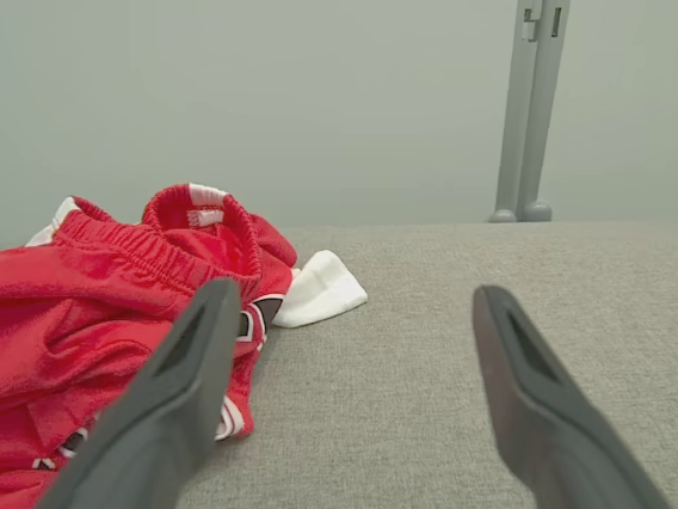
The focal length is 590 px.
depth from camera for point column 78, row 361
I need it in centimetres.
~20.7 cm

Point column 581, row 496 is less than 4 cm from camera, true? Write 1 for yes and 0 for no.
0

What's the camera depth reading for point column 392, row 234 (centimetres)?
~46.2 cm

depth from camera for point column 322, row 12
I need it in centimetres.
~66.9 cm

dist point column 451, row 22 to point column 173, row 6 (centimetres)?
~31.8 cm

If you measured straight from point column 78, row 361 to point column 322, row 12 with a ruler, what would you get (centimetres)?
~56.3 cm

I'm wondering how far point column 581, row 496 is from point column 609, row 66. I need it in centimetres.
~78.2 cm

